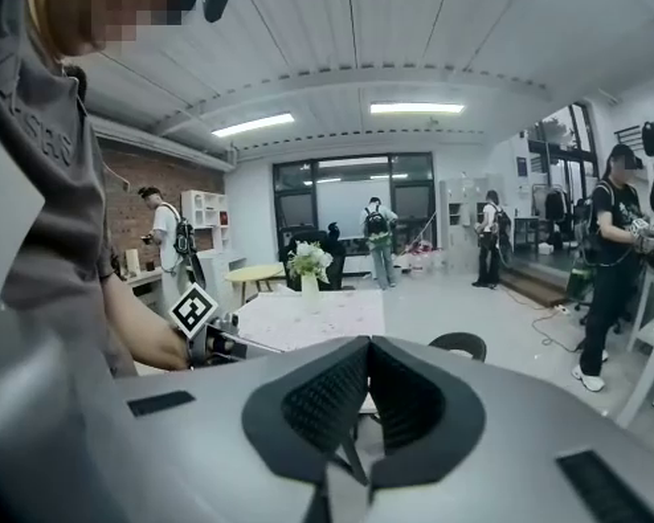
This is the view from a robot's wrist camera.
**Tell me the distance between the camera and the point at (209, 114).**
7.0 feet, roughly.

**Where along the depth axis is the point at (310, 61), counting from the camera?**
I'd say 5.1 feet.

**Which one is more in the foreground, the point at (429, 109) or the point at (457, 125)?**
The point at (429, 109) is in front.

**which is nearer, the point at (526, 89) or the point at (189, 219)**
The point at (526, 89) is closest.

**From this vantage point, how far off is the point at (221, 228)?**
Roughly 13.3 feet from the viewpoint.

